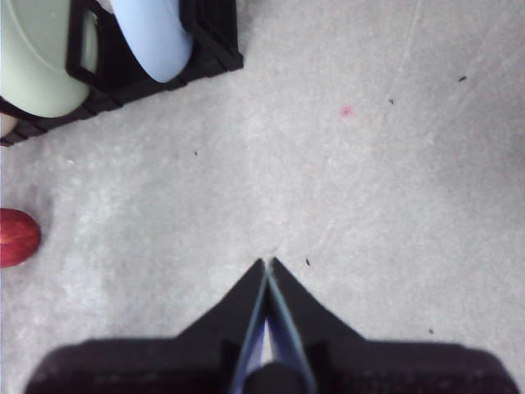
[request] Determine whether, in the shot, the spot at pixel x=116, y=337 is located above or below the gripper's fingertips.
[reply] In the shot, the spot at pixel x=116, y=337 is below the gripper's fingertips.
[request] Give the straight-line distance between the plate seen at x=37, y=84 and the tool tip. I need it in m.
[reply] Close to 0.325 meters.
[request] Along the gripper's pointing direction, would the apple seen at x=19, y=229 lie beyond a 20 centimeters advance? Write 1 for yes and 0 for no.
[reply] 1
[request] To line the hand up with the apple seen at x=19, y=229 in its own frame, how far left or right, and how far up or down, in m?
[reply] It's 0.300 meters left and 0.127 meters down.
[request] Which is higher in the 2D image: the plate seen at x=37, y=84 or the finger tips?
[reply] In the 2D image, the plate seen at x=37, y=84 appears higher than the finger tips.
